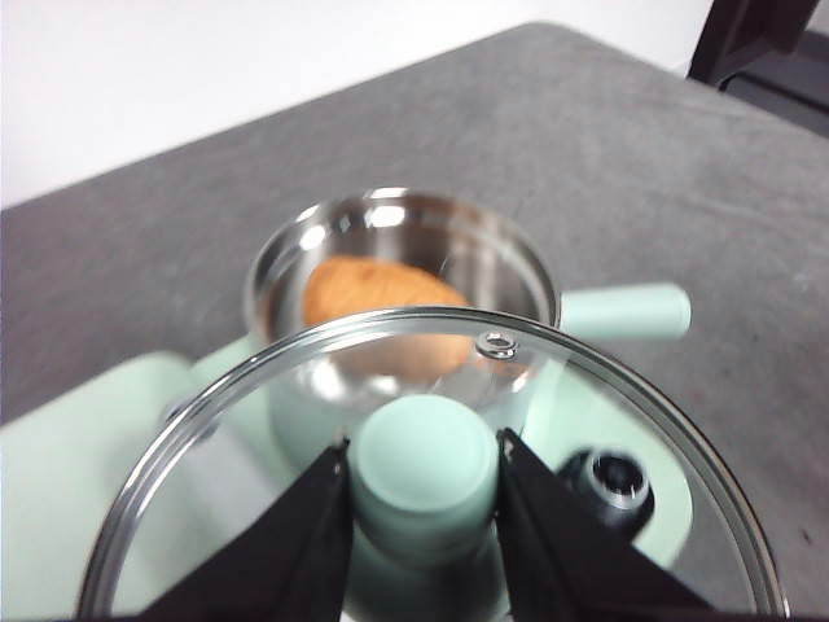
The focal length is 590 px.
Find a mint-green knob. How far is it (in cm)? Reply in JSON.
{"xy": [424, 454], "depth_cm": 10.9}
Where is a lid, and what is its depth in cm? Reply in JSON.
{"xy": [231, 478], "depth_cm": 16.5}
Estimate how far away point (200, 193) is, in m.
0.565
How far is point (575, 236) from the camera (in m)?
0.558
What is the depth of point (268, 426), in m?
0.174
